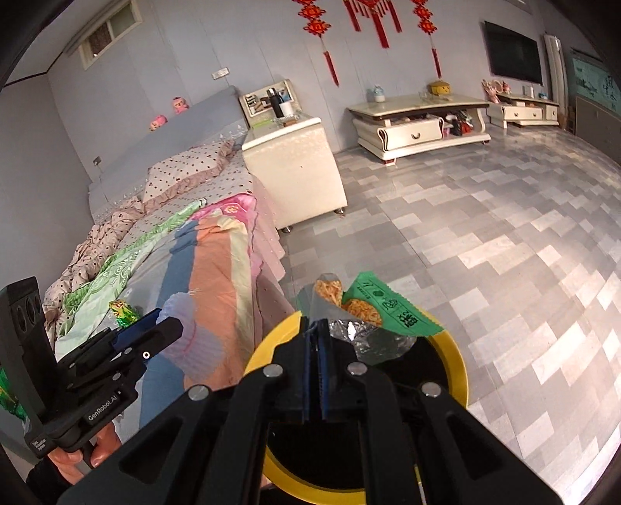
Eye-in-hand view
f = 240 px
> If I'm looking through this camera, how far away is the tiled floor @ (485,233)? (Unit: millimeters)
974 millimeters
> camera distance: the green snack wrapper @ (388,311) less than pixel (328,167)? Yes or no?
yes
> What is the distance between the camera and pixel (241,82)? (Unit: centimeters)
168.1 centimeters
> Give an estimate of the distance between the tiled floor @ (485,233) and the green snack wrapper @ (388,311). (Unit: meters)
1.212 meters
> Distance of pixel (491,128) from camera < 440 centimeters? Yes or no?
yes
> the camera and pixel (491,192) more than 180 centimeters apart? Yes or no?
no
